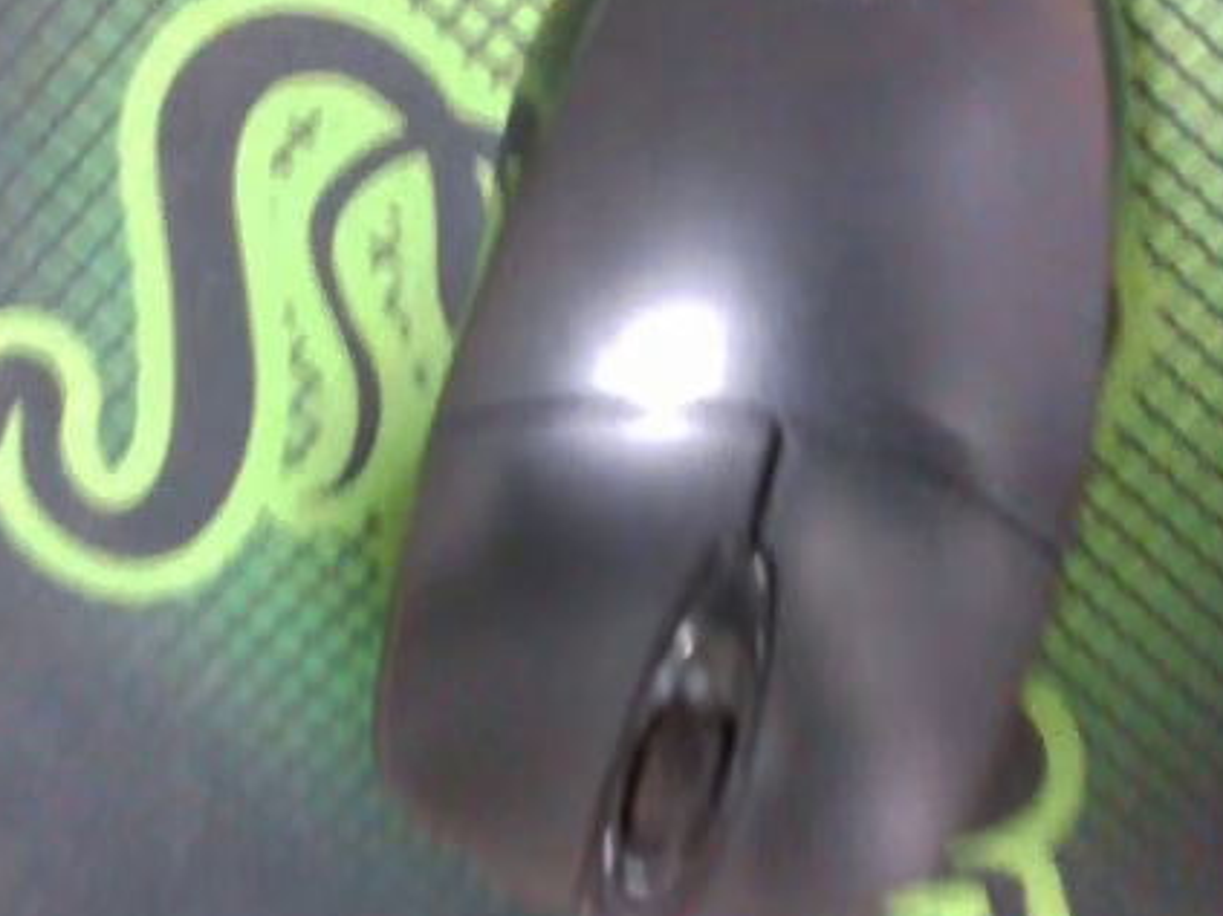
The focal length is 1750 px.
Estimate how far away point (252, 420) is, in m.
0.183
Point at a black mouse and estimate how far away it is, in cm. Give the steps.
Location: (764, 434)
Edges: (481, 286), (1092, 441)
Size in the image = √((1092 − 481)² + (441 − 286)²) = 630 px
True size ≈ 5.3 cm
Depth = focal length × true size ÷ size in the image = 1750 × 5.3 ÷ 630 = 14.7 cm
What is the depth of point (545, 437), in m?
0.144
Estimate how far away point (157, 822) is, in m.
0.193
